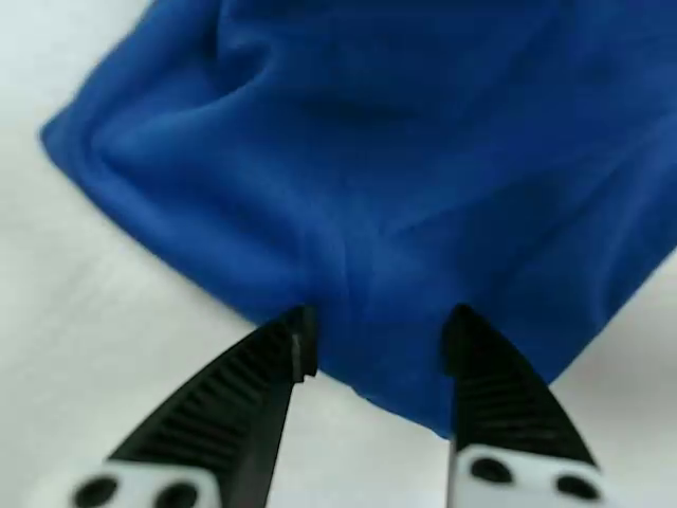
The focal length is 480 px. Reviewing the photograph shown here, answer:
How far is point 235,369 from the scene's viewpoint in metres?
0.104

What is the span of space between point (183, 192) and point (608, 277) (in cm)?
12.8

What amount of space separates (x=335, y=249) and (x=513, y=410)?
73mm

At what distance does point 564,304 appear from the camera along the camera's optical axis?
0.463ft

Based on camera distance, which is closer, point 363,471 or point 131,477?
point 131,477

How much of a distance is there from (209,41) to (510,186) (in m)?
0.095

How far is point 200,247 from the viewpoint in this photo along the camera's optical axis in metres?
0.149

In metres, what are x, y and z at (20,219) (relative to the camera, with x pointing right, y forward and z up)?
(-0.103, 0.156, 0.012)

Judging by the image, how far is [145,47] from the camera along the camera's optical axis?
0.135m

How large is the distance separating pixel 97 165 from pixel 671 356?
19.3 centimetres

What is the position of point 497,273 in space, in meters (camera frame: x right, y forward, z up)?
(0.048, 0.145, -0.005)

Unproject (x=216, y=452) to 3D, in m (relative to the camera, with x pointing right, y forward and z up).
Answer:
(-0.021, 0.082, -0.034)

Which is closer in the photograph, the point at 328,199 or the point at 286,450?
the point at 328,199

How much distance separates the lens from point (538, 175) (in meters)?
0.136

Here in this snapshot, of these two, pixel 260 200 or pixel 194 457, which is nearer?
pixel 194 457

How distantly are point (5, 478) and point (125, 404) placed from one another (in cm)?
6.5

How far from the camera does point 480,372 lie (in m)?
0.102

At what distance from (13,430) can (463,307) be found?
0.172 metres

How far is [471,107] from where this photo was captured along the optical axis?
0.439 feet

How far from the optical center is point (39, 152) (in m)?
0.149

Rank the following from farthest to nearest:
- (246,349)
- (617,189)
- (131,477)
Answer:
(617,189) → (246,349) → (131,477)

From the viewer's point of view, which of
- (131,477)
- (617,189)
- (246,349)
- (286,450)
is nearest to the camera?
(131,477)

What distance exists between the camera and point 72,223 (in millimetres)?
155
